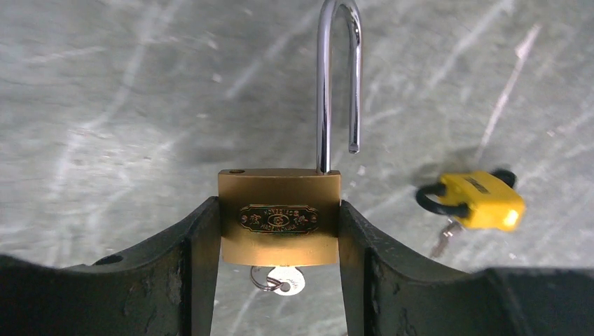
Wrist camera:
Q: distance camera the chrome shackle located at x=323, y=84
A: ~0.132 m.
Q: What distance is the yellow padlock located at x=483, y=201 from the camera at?
A: ~0.197 m.
Q: Work out how far point x=520, y=253 is from the camera's viewpoint.
A: ~0.324 m.
Q: Which object, point x=330, y=322 or point x=443, y=22, has more distance to the camera?
A: Point x=330, y=322.
Q: Work out which of point x=151, y=282 and point x=70, y=242 is closer to the camera.
A: Point x=151, y=282.
Q: Please verify whether the lens is less than 0.3 m from point x=153, y=128. Write 1 for yes and 0 for no.
A: 1
